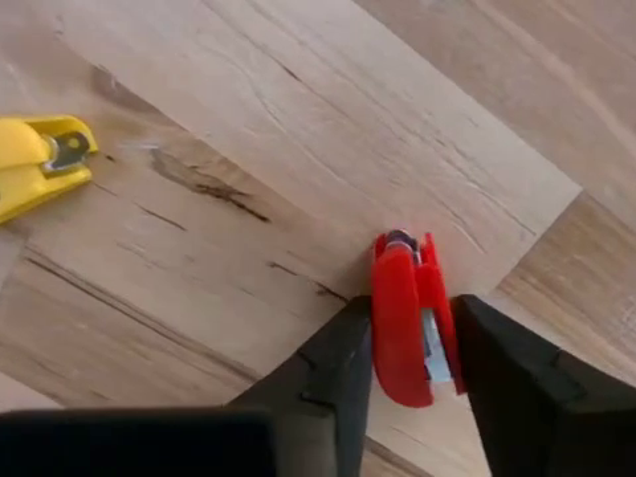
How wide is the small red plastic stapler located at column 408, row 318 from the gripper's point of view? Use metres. 0.017 m
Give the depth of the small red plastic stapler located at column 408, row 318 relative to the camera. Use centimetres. 8.8 cm
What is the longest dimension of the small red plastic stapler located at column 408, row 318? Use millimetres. 40 mm
